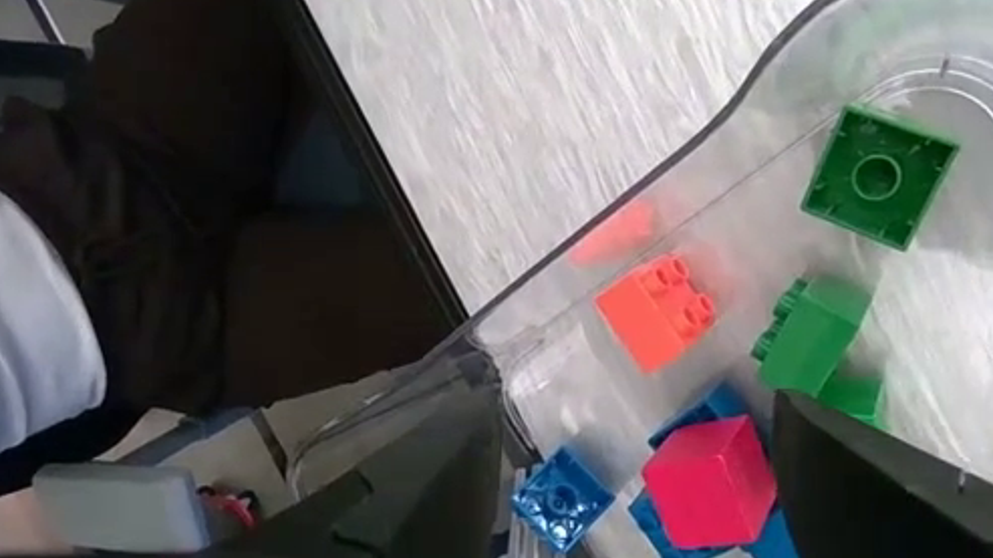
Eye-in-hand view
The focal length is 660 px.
direction to move the red cube at (707, 474) to reach the green brick at (887, 162), left or right: right
Which way the green brick at (887, 162) moves to reach the short blue block at (564, 498), left or right in the image: left.
The vertical direction in the picture that takes the short blue block at (564, 498) to the green brick at (887, 162) is up.
Camera depth of the short blue block at (564, 498) relative to the green brick at (887, 162): farther.
In image terms, the vertical direction the green brick at (887, 162) must move to reach the red cube at (707, 474) is down.
